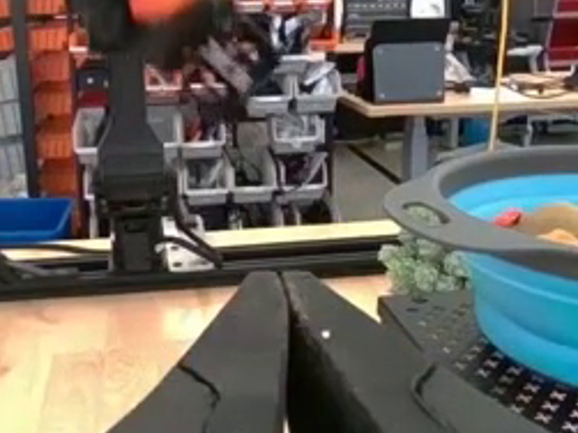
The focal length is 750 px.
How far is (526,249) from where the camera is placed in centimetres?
30.3

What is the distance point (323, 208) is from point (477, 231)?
2.367m

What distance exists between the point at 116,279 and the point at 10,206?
198.1 cm

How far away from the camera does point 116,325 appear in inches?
28.70

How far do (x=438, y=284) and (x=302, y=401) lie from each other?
0.513 m

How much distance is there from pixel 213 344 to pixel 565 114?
269.8cm

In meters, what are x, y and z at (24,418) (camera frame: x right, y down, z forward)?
(-0.208, 0.158, 0.571)

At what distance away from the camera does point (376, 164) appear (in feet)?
14.617

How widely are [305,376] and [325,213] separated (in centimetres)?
261.4

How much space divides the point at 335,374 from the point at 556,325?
0.904 ft

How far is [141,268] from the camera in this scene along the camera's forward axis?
32.21 inches

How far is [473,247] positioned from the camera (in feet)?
1.006

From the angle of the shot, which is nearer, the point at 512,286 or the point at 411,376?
the point at 411,376

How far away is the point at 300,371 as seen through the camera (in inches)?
3.46

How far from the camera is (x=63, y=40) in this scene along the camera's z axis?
2.887 meters

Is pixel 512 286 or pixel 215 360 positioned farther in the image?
pixel 512 286

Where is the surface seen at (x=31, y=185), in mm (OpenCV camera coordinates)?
(-1049, -125, 2921)

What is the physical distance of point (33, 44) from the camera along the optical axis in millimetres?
2892

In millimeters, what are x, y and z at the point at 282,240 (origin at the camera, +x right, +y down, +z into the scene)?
(-12, 29, 923)

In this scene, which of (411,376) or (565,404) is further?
(565,404)

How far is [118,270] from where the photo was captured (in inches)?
32.05
